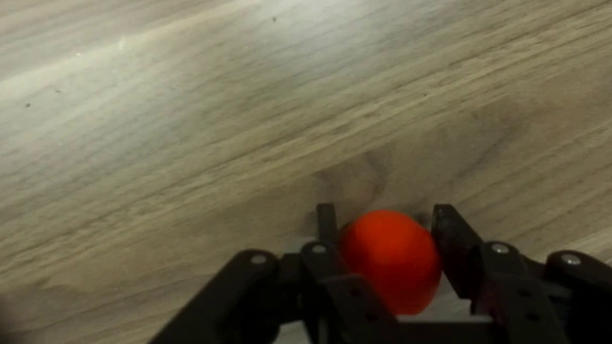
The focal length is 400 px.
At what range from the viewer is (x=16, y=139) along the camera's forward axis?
168 mm

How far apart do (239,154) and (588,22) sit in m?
0.16

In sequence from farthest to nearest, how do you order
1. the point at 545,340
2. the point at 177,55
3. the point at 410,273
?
the point at 177,55 > the point at 410,273 > the point at 545,340

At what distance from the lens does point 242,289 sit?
0.341ft

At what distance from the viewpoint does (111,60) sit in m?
0.17

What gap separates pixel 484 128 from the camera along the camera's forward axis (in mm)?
178

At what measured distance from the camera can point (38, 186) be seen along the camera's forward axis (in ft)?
0.56

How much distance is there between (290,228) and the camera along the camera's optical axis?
7.02 inches

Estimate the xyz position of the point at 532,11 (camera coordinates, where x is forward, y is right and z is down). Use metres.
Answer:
(0.173, 0.099, -0.070)

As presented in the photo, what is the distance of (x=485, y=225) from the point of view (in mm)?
183

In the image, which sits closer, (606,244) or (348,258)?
(348,258)

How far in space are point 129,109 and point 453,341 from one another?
148 millimetres

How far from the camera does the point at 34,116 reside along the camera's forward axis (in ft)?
0.55

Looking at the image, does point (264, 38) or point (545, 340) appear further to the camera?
point (264, 38)

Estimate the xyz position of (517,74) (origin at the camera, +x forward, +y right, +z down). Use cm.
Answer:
(17.6, 9.4, -4.3)

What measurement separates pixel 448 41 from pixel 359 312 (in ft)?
0.43

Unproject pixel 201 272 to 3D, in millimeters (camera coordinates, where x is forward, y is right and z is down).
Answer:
(179, -46, 45)

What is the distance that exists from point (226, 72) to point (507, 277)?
129mm

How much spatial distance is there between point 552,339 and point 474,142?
113 millimetres

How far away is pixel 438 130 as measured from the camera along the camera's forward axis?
17.7cm

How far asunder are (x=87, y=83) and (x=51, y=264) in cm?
8.0

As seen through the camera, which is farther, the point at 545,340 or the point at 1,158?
the point at 1,158

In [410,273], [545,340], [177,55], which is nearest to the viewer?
[545,340]
